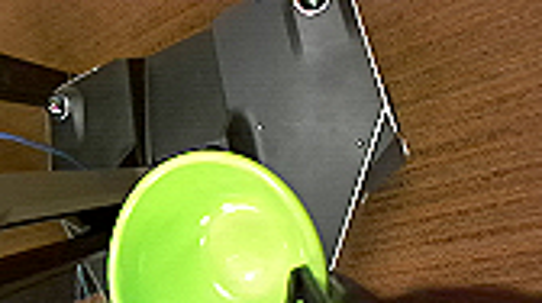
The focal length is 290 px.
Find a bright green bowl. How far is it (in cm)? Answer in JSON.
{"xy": [214, 233], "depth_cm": 17.1}
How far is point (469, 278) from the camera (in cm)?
59.1
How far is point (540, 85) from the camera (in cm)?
53.9
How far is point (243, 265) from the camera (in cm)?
16.5
